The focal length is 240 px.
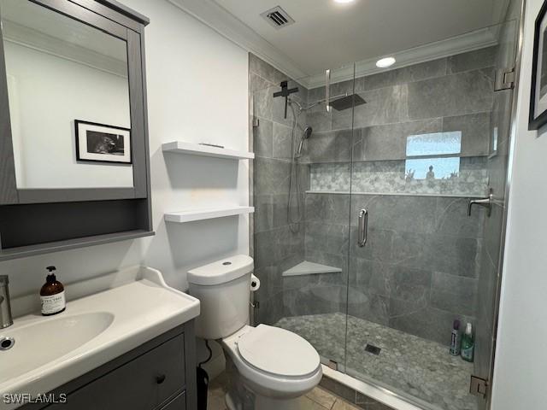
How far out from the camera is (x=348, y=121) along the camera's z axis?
8.02ft

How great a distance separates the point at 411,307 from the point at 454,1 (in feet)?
7.64

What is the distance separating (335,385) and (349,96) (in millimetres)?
2381

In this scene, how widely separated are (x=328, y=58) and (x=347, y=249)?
1872 millimetres

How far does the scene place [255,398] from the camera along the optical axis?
53.4 inches

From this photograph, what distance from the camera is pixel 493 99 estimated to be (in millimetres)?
1684

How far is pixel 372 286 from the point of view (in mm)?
2359

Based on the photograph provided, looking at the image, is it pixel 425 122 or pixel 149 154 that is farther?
pixel 425 122

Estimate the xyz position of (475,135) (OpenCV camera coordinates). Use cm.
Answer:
(158, -54, 188)

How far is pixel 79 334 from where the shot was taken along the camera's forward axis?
0.94m

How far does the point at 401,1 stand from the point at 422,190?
1412 millimetres

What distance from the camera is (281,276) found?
2.40 m

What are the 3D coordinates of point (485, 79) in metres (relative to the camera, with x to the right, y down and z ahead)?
(1.61, -0.95, 1.82)

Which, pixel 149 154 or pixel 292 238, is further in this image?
pixel 292 238

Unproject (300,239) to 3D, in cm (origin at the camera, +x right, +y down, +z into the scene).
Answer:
(30, 38, 268)

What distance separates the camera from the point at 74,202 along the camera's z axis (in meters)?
1.07

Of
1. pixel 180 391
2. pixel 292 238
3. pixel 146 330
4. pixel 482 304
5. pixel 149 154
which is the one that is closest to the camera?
pixel 146 330

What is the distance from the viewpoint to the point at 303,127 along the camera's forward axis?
2553 millimetres

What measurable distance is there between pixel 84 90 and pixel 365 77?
223 centimetres

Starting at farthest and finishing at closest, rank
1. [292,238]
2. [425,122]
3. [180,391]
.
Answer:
1. [292,238]
2. [425,122]
3. [180,391]

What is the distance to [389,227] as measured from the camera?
2264mm

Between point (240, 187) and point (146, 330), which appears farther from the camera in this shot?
point (240, 187)

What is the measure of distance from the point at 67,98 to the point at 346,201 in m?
2.26
